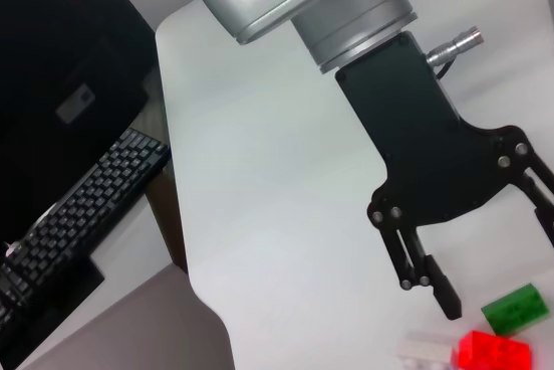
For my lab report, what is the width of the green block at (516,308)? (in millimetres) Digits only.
19

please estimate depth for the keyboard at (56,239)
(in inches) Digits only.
34.4

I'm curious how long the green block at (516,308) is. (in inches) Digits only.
1.2

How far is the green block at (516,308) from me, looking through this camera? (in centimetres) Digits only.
33.7

